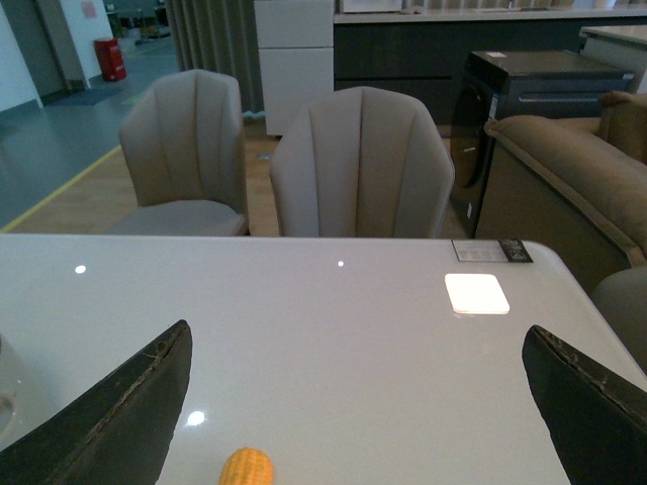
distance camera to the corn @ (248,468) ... 15 inches
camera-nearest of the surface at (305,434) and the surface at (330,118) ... The surface at (305,434)
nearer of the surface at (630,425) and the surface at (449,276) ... The surface at (630,425)
